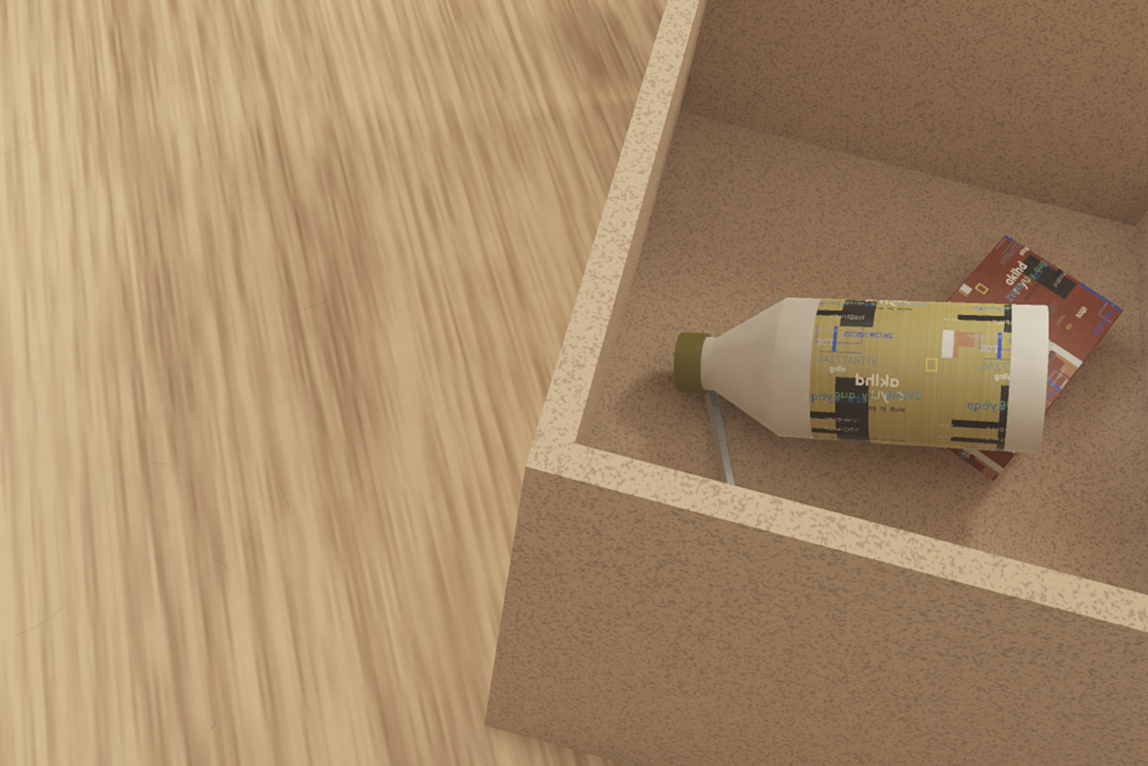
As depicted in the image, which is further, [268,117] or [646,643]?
[268,117]

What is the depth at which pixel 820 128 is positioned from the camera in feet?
2.351

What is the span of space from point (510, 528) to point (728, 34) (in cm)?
30.6

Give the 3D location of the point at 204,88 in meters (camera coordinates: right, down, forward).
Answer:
(-0.212, -0.169, 0.702)

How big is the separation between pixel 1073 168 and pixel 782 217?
169mm

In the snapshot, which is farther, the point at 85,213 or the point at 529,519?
the point at 85,213

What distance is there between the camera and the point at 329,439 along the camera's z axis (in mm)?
583

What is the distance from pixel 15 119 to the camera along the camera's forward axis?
67.2cm

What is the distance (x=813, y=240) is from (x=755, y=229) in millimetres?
33

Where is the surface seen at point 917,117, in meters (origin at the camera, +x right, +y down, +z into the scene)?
(0.196, -0.151, 0.694)

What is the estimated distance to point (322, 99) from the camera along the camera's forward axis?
0.707 meters

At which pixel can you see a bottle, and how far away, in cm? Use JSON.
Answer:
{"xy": [882, 371], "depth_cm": 54.4}

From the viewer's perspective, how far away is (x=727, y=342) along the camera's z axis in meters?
0.584

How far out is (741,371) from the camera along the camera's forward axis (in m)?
0.574

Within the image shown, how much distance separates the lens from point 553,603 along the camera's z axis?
40.0 centimetres

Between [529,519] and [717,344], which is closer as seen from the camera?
[529,519]

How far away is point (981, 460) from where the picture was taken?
604mm

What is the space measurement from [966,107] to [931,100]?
2.0 centimetres
